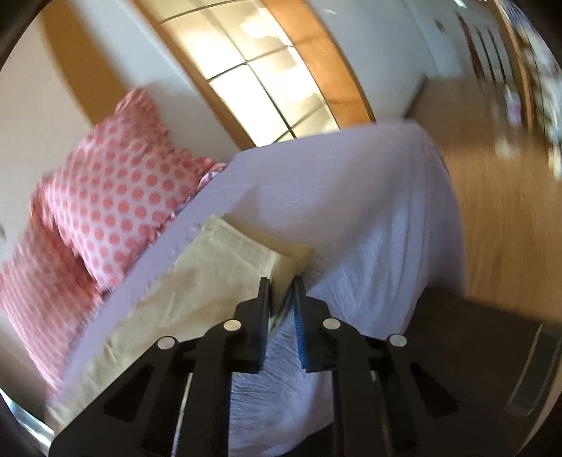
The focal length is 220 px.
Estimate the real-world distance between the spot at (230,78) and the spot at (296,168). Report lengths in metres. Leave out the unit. 1.061
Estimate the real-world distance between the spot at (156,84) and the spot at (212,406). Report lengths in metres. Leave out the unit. 0.796
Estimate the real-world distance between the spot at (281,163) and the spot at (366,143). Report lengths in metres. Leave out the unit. 0.131
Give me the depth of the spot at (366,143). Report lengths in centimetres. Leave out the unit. 21.9
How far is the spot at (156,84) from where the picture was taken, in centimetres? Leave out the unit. 50.2
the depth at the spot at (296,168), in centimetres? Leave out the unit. 26.5
